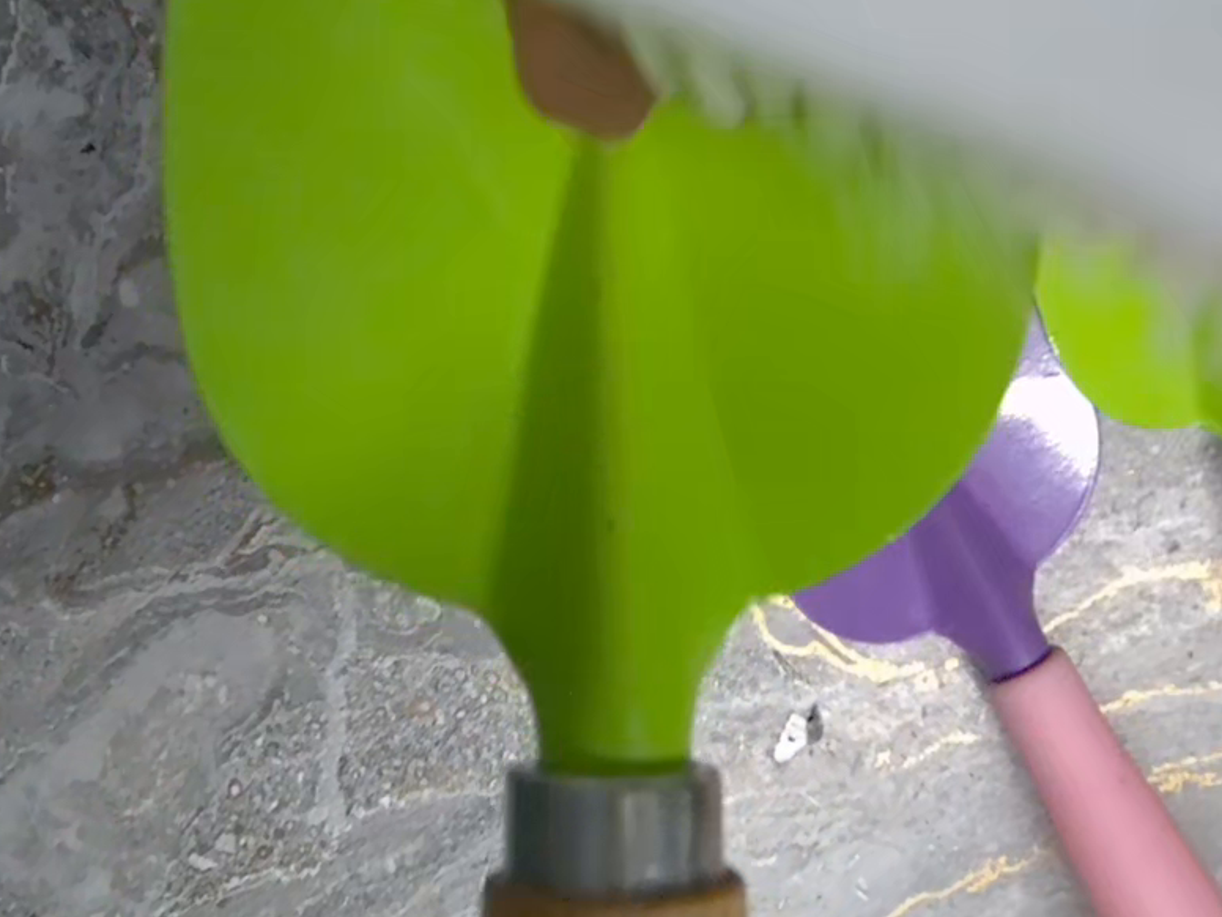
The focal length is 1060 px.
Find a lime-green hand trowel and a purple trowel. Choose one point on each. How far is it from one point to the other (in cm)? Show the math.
Lime-green hand trowel: at (610, 385), depth: about 8.9 cm
Purple trowel: at (945, 582), depth: about 21.8 cm
Difference in the image plane: about 7.2 cm
Depth difference = 21.8 - 8.9 = 12.9 cm
Straight-line distance = sqrt(difference in the image plane^2 + depth difference^2) = sqrt(7.2^2 + 12.9^2) = 14.8 cm
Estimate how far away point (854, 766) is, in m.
0.230
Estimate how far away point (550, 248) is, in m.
0.090
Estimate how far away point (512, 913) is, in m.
0.081
